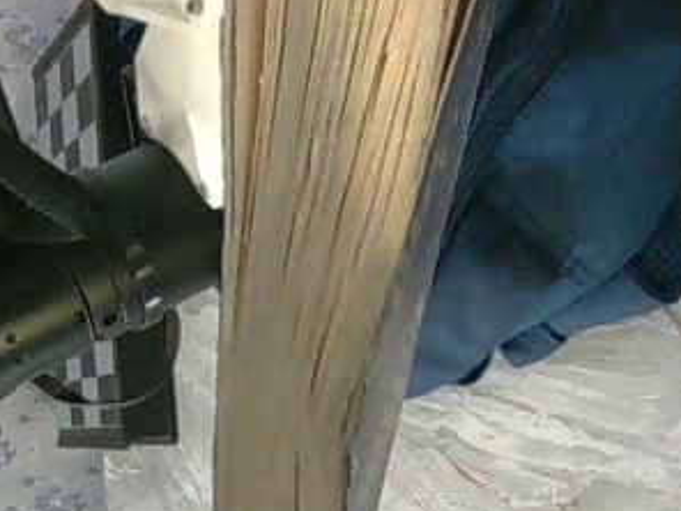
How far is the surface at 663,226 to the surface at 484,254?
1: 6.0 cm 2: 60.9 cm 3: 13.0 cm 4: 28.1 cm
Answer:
1: 6.0 cm
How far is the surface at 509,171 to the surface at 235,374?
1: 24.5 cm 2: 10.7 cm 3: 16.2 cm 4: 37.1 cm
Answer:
1: 24.5 cm
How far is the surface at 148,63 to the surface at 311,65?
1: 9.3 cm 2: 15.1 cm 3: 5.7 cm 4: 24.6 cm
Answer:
4: 24.6 cm
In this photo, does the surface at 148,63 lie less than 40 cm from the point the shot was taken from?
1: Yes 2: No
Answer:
1: Yes
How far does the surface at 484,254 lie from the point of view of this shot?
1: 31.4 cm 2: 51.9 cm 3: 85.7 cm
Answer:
1: 31.4 cm
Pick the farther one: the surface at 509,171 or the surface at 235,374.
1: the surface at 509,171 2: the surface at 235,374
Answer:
1: the surface at 509,171
